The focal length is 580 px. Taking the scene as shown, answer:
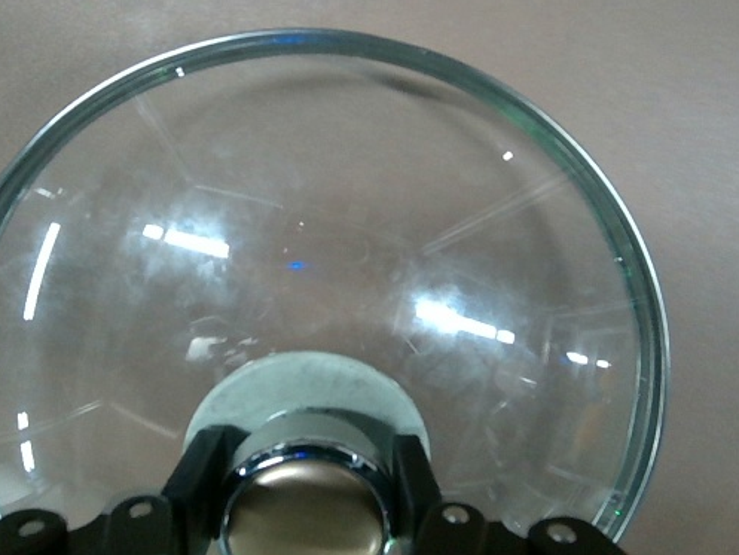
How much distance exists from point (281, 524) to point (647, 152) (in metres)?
0.181

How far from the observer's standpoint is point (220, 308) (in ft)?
0.727

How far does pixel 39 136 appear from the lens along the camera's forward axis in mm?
185

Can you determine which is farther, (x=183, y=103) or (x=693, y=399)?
(x=693, y=399)

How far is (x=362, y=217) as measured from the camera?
0.700 feet

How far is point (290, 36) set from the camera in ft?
0.628

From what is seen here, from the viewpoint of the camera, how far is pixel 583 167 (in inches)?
8.11

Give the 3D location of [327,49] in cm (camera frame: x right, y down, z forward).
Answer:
(-1.4, -7.8, 19.4)

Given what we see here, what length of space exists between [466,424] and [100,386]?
0.149 m

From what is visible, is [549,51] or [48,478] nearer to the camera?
[549,51]

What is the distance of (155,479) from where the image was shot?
0.239 metres

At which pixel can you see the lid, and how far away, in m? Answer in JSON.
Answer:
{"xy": [298, 231], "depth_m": 0.214}

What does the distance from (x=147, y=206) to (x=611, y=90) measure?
17.5 centimetres

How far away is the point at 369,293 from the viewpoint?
223mm

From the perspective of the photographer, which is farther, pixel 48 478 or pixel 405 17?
pixel 48 478

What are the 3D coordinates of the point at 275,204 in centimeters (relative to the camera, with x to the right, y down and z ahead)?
(-3.5, -2.7, 21.1)

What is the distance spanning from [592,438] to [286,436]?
0.522 feet

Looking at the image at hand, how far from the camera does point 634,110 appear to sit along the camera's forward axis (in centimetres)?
21.2
